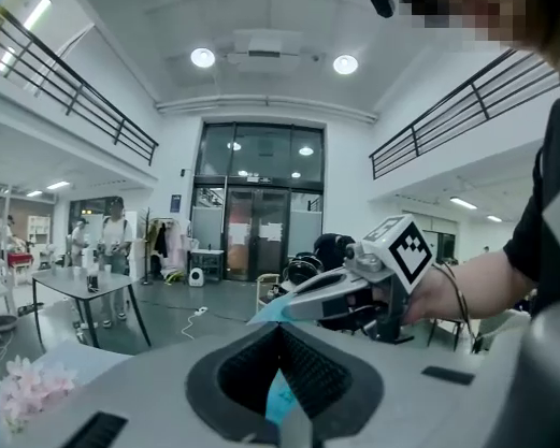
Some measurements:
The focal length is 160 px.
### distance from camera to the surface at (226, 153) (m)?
In camera coordinates, the surface at (226, 153) has a depth of 4.33 metres.

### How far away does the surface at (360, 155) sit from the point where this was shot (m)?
Relative to the camera, the surface at (360, 155) sits at a depth of 4.21 metres.

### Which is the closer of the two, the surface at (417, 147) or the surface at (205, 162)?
The surface at (417, 147) and the surface at (205, 162) differ in depth, and the closer of them is the surface at (417, 147).

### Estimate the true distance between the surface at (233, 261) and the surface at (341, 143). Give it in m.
The actual distance between the surface at (233, 261) and the surface at (341, 143) is close to 4.34 metres.

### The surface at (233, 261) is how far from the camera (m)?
The distance between the lens and the surface at (233, 261) is 4.00 metres.

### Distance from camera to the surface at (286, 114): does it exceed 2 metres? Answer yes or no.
Yes

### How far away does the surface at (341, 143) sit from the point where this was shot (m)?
The camera sees the surface at (341, 143) at a depth of 4.22 metres.

